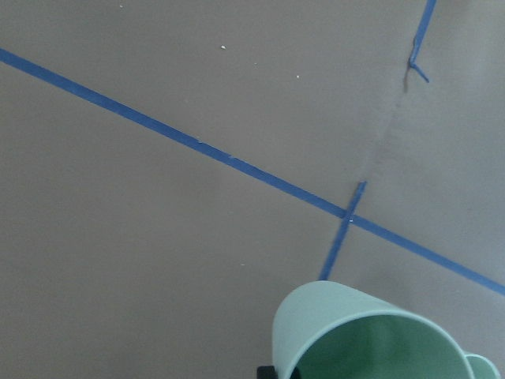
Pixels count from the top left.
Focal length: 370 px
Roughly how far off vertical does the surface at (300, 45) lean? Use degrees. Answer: 90 degrees.
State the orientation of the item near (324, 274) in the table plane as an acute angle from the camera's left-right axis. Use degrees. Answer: 66 degrees.
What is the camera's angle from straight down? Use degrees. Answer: 16 degrees.
